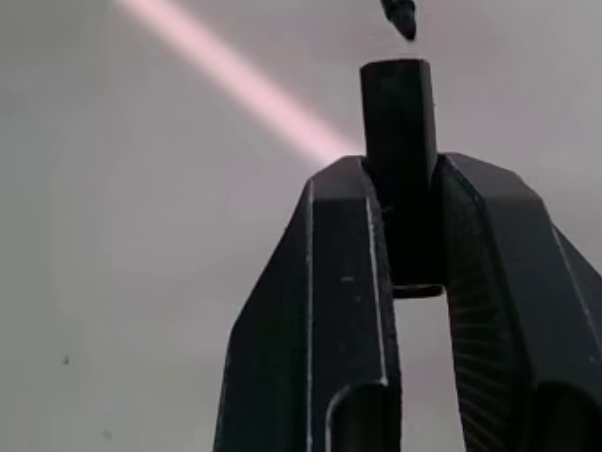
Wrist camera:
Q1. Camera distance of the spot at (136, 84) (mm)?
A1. 230

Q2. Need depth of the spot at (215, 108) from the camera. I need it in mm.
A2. 231

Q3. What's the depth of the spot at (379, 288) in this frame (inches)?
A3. 2.7

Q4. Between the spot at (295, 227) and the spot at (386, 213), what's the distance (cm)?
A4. 2.3

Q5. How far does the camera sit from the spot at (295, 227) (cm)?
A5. 7.8

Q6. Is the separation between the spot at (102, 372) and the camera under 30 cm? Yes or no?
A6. yes

